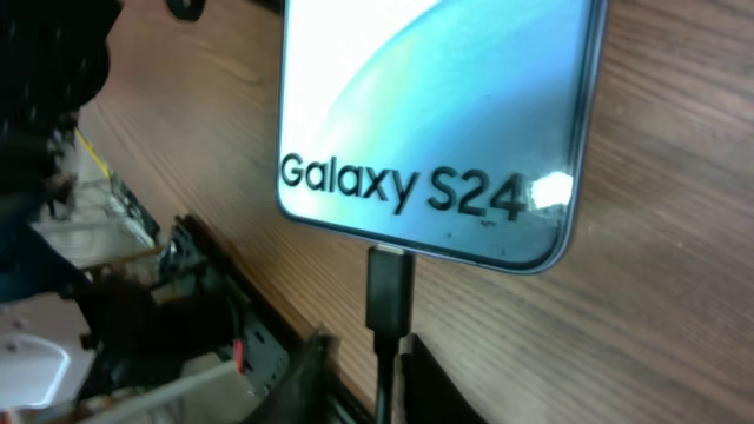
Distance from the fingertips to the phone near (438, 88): 6.4 centimetres.
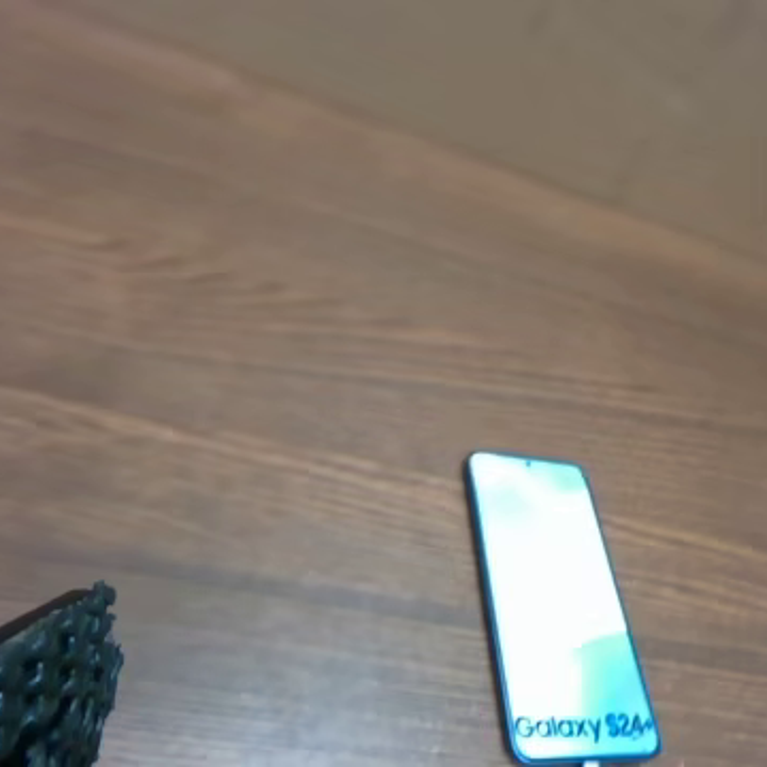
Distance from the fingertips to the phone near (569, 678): 25.3 centimetres.
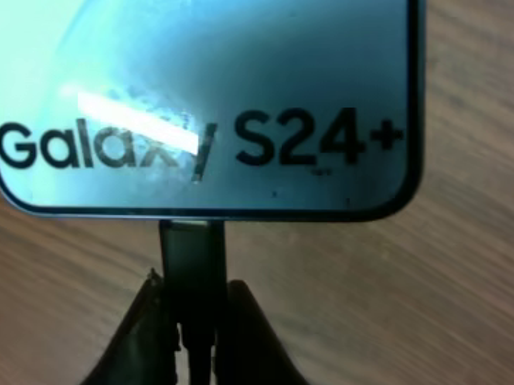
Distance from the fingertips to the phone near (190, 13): 5.9 centimetres.
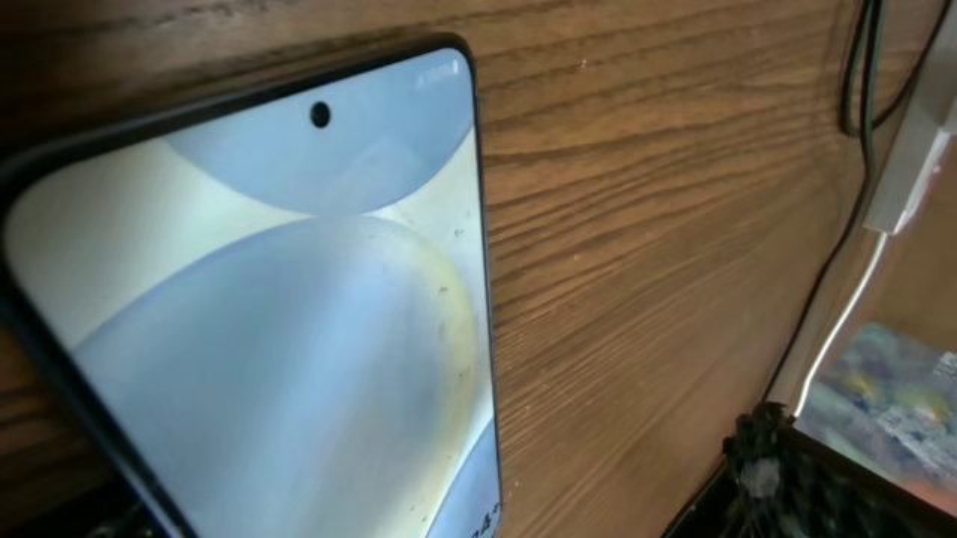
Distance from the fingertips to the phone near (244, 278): 5.2 centimetres.
